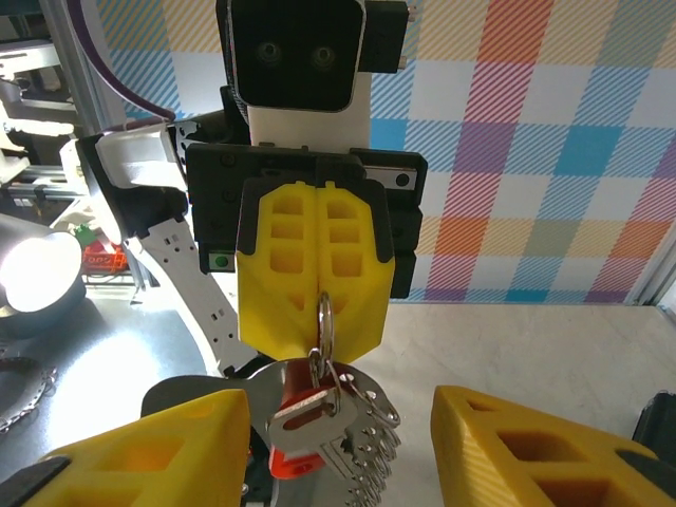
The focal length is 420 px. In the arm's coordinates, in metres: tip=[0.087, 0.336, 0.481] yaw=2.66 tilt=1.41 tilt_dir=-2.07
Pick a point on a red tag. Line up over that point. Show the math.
Red tag: at (287, 467)
Where the gripper would land: below the image
Gap right in the image ~ -0.013 m
Gap up in the image ~ 0.009 m
Image right, in the arm's axes = (cos(yaw), sin(yaw)) = (cos(2.66), sin(2.66)) = (-0.886, 0.463)
Image up, in the arm's axes = (-sin(yaw), cos(yaw)) = (-0.463, -0.886)
Move = gap right * image right + gap up * image up = -0.013 * (-0.886, 0.463) + 0.009 * (-0.463, -0.886) = (0.007, -0.014) m
Goal = tip + move = (0.087, 0.336) + (0.007, -0.014) = (0.094, 0.322) m
Length of the move = sqrt(0.007**2 + (-0.014)**2) = 0.016 m
Lined up before the move (within 0.02 m)? 0.016 < 0.02, so yes
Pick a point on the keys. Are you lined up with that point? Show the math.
Keys: at (335, 426)
Where the gripper would land: below the image
Gap right in the image ~ 0.001 m
Gap up in the image ~ 0.012 m
Image right, in the arm's axes = (cos(yaw), sin(yaw)) = (cos(2.66), sin(2.66)) = (-0.886, 0.463)
Image up, in the arm's axes = (-sin(yaw), cos(yaw)) = (-0.463, -0.886)
Move = gap right * image right + gap up * image up = 0.001 * (-0.886, 0.463) + 0.012 * (-0.463, -0.886) = (-0.006, -0.010) m
Goal = tip + move = (0.087, 0.336) + (-0.006, -0.010) = (0.081, 0.326) m
Length of the move = sqrt((-0.006)**2 + (-0.010)**2) = 0.012 m
Lined up (within 0.02 m)? 0.012 < 0.02, so yes
